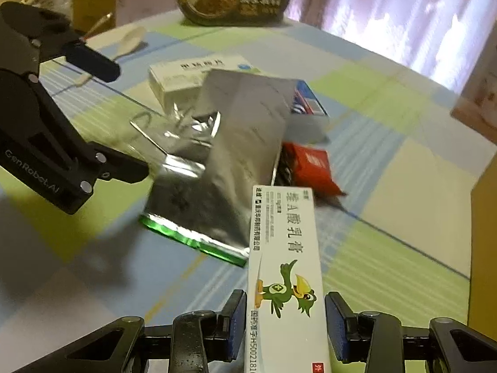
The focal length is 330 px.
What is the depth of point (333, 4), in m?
1.22
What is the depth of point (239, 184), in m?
0.23
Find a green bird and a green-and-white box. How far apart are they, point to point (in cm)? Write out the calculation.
Green bird: at (278, 293), depth: about 14.4 cm
Green-and-white box: at (285, 327), depth: about 13.3 cm
Difference in the image plane: about 1.3 cm
Depth difference = 14.4 - 13.3 = 1.1 cm
Total distance = sqrt(difference in the image plane^2 + depth difference^2) = sqrt(1.3^2 + 1.1^2) = 1.7 cm
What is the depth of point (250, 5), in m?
0.51
